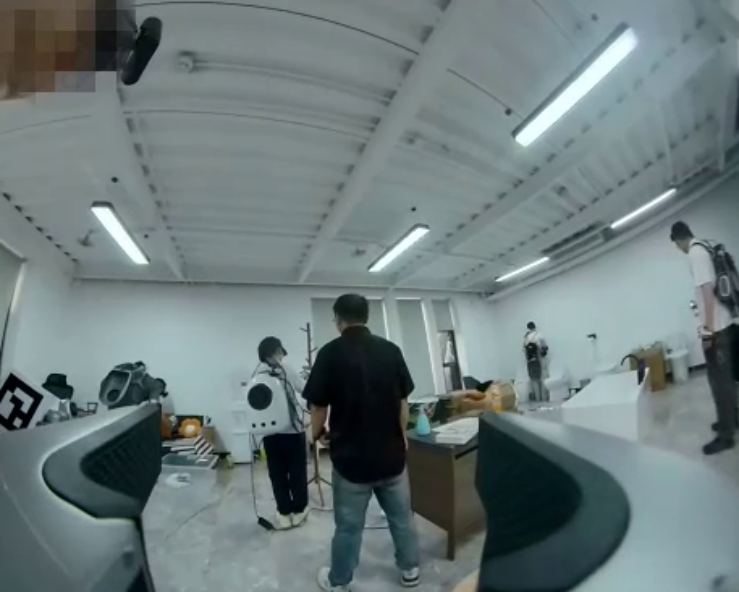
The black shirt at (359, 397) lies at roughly 100.6 centimeters from the camera.
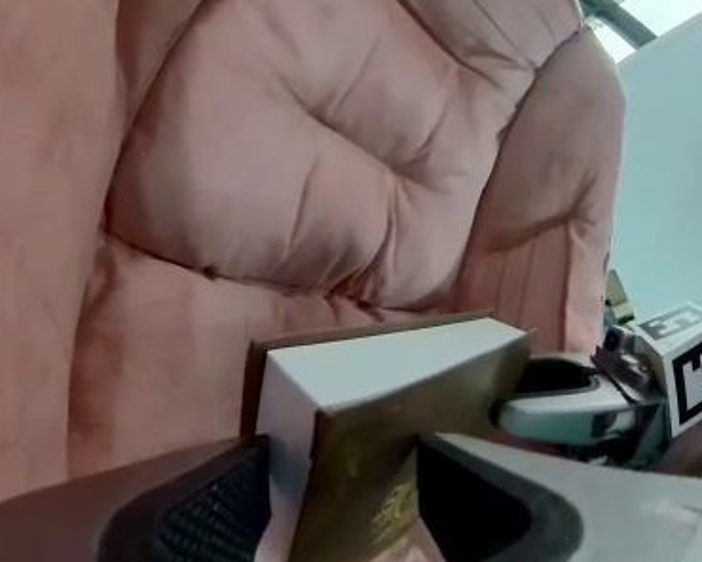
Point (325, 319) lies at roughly 26.8 centimeters from the camera.
